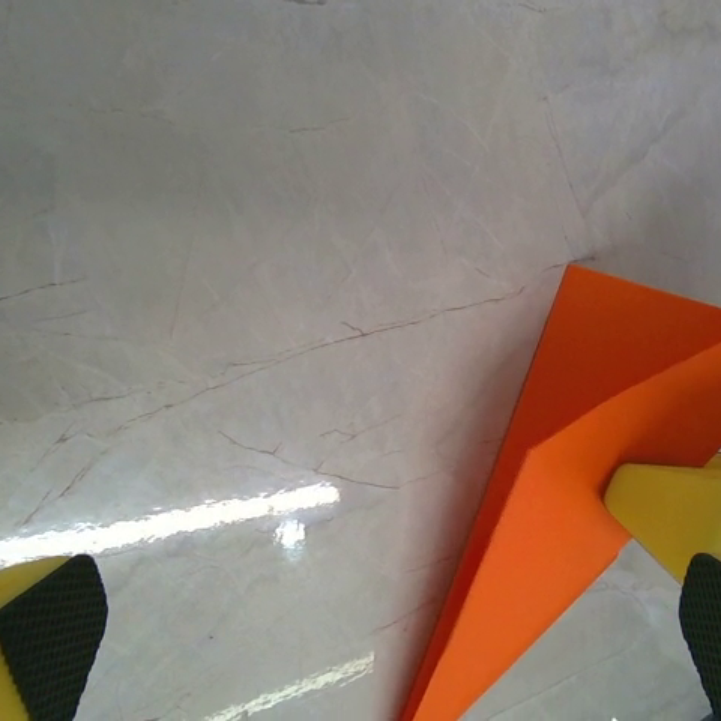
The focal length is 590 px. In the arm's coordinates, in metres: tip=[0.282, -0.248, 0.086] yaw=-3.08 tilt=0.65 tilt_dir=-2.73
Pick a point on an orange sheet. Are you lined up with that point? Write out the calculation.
Orange sheet: pixel (642, 353)
Going straight down, the gripper lands at: (227, 451)
Offset right in the image ~ 0.122 m
Offset up in the image ~ 0.015 m
Image right, in the arm's axes = (cos(yaw), sin(yaw)) = (cos(-3.08), sin(-3.08)) = (-0.998, -0.062)
Image up, in the arm's axes = (-sin(yaw), cos(yaw)) = (0.062, -0.998)
Move = offset right * image right + offset up * image up = 0.122 * (-0.998, -0.062) + 0.015 * (0.062, -0.998) = (-0.121, -0.023) m
Target = tip + move = (0.282, -0.248) + (-0.121, -0.023) = (0.161, -0.271) m
Length of the move = sqrt((-0.121)**2 + (-0.023)**2) = 0.123 m
Lined up (within 0.02 m)? 0.123 >= 0.02, so no
